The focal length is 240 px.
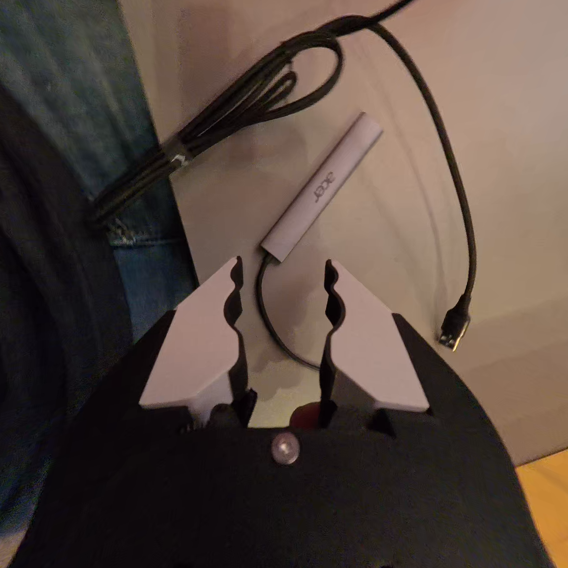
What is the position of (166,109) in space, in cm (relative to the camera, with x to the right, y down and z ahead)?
(-8.2, -12.1, 16.6)

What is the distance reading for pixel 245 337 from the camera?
0.580ft

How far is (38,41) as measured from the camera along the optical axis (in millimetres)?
171

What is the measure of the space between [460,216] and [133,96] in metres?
0.284

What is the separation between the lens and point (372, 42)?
176mm

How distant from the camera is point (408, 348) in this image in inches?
3.06

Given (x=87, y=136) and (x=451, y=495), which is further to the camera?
(x=87, y=136)

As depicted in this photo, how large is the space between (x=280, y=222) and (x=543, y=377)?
0.251 m

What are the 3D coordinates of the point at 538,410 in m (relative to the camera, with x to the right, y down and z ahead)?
(0.212, 0.106, 0.199)

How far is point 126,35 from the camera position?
0.195 m

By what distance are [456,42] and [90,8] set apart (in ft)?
0.924

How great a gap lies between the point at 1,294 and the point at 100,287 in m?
0.048

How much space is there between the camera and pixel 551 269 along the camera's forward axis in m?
0.195

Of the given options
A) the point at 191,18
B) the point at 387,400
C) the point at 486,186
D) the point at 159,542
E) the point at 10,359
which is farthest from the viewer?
the point at 486,186

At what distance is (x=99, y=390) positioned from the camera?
64mm

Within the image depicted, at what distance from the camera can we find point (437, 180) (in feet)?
0.606

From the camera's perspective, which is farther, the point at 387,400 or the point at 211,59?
the point at 211,59

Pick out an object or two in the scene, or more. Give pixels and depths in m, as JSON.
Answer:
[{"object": "grey table", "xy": [461, 153], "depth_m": 0.185}]
